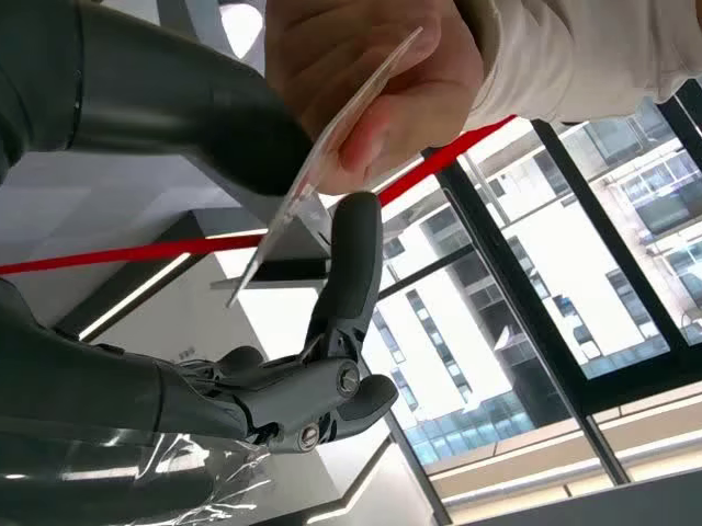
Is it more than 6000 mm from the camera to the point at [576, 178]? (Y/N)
N

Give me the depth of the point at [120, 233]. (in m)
2.992 m

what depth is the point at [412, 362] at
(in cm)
385.9 cm

